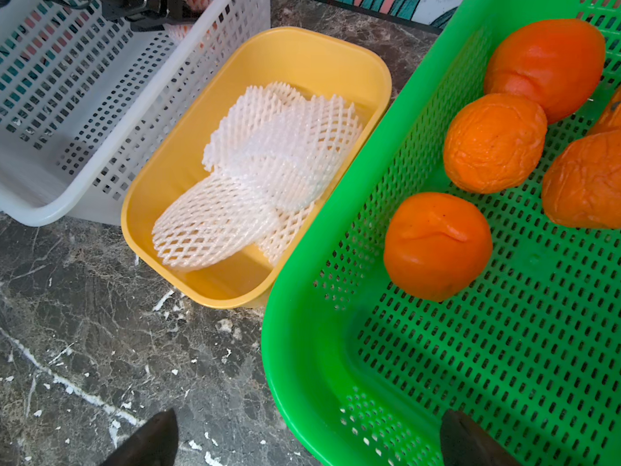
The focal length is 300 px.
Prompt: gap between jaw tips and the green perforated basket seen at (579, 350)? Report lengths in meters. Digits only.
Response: 0.233

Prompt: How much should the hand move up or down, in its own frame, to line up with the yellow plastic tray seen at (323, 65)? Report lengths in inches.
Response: up by 4.5

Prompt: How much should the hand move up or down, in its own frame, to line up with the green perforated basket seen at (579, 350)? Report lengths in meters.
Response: down by 0.066

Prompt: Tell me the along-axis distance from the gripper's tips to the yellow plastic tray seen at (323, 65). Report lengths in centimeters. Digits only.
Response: 26.9

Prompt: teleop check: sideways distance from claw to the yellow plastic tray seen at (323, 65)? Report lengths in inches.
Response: right by 0.5

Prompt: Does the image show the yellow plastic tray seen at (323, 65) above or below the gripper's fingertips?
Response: above

